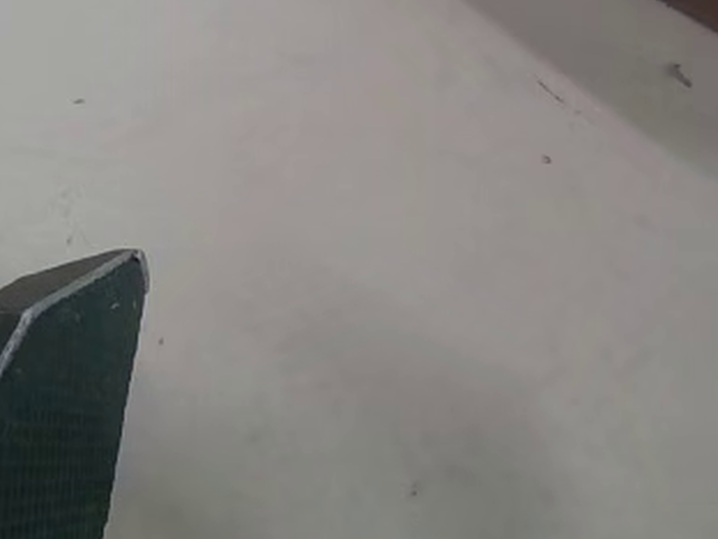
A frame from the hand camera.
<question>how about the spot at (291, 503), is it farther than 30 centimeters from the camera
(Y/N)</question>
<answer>N</answer>
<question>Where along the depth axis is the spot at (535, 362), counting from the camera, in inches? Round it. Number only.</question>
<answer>7</answer>
